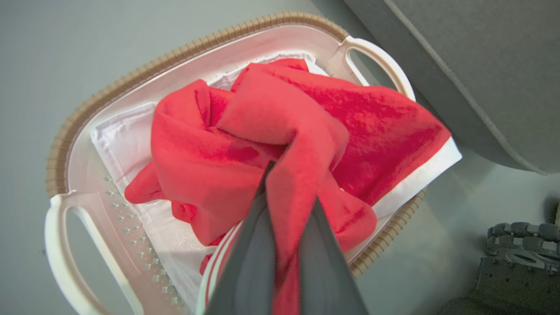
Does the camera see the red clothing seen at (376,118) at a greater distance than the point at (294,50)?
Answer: No.
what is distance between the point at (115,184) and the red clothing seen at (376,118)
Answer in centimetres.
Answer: 24.7 centimetres or so.
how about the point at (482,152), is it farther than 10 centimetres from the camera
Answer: Yes.
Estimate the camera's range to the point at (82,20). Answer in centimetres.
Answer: It's roughly 32.5 centimetres from the lens.
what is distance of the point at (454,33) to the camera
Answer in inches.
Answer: Estimated at 9.9 inches.
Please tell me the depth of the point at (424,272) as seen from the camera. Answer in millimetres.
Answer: The point at (424,272) sits about 342 millimetres away.
